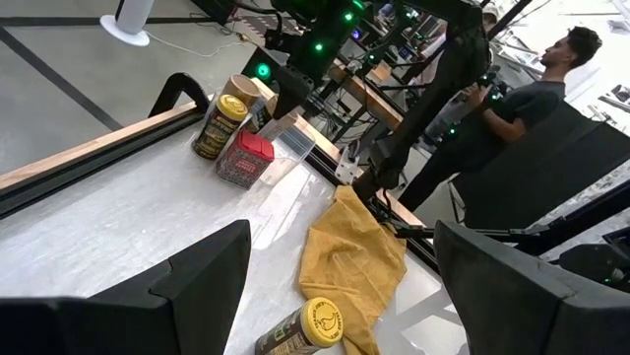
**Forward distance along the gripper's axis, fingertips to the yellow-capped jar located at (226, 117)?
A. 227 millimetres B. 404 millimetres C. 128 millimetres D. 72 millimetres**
B

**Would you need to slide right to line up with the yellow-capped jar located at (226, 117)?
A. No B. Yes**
A

